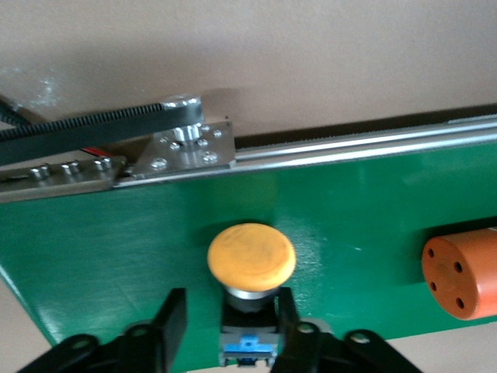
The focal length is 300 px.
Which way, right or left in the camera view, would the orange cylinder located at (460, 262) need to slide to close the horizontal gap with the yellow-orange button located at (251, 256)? left
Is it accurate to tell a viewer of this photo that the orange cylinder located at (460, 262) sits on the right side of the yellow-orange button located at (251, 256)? yes
